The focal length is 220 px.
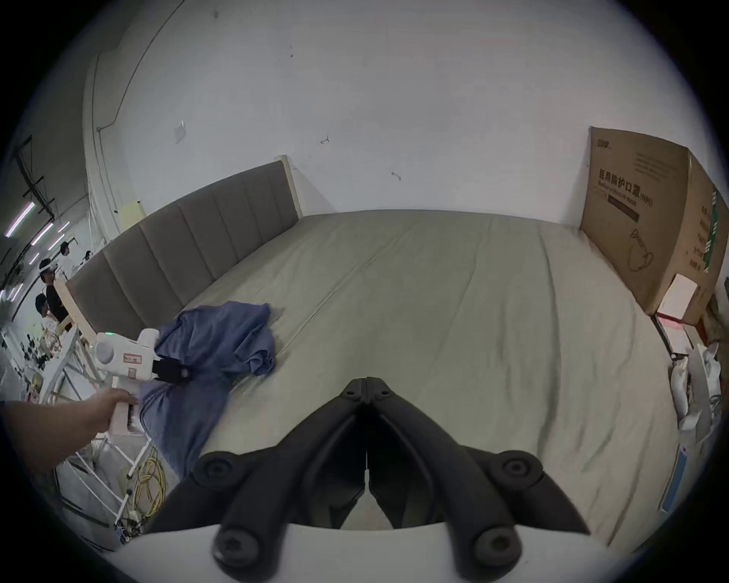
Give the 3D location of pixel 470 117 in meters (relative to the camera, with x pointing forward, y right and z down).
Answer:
(0.612, 0.427, -0.704)

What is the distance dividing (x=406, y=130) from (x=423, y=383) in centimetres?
94.7

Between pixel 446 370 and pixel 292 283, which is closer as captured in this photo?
pixel 446 370

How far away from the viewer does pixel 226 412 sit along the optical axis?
290mm

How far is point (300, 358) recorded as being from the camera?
14.69 inches

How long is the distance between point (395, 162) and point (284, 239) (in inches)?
24.04

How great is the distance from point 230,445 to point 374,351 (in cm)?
29.6

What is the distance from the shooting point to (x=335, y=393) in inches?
12.16

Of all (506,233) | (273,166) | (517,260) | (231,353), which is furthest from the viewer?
(273,166)

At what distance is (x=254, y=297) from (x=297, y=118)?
0.935 metres

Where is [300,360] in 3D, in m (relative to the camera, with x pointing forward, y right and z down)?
(0.369, -0.117, 0.124)

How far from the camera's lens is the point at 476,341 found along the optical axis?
339 mm

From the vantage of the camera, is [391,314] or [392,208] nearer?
[391,314]

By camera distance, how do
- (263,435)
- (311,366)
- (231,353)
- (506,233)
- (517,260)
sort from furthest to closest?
1. (506,233)
2. (517,260)
3. (231,353)
4. (311,366)
5. (263,435)

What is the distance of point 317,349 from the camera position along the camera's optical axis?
0.386 m

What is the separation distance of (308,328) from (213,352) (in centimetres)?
24.4

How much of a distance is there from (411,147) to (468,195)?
327mm

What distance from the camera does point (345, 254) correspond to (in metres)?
0.675

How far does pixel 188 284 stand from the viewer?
617 mm

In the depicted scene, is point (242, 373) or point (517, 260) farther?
point (517, 260)

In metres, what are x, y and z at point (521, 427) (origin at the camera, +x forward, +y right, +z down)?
(0.205, 0.215, 0.187)

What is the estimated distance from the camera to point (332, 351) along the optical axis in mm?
377

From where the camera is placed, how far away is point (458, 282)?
47.5 centimetres
